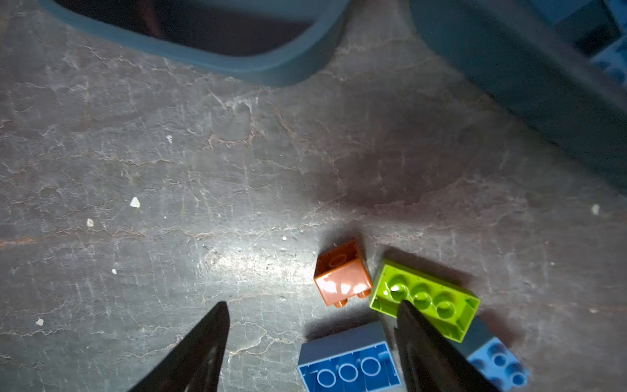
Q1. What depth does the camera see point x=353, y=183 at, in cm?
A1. From the viewpoint of this photo, point x=353, y=183 is 15.5 cm away.

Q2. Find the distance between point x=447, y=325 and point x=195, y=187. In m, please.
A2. The distance separating point x=447, y=325 and point x=195, y=187 is roughly 0.204 m.

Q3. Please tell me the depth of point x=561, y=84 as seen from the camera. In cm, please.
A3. The distance between the lens and point x=561, y=84 is 8.4 cm.

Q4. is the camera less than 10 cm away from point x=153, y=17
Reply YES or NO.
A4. NO

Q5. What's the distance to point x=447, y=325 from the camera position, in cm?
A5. Point x=447, y=325 lies at roughly 14.9 cm from the camera.

